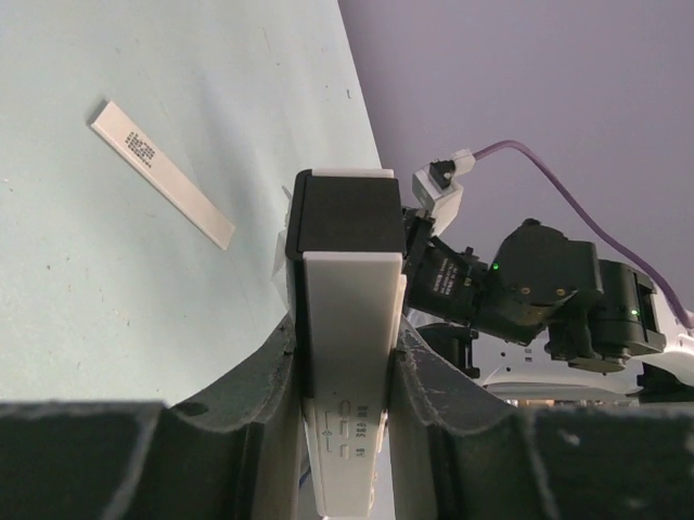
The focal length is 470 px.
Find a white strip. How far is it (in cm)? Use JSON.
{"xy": [113, 125], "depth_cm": 33.8}
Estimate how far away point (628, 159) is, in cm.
71.3
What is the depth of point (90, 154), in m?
0.323
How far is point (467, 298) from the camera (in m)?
0.377
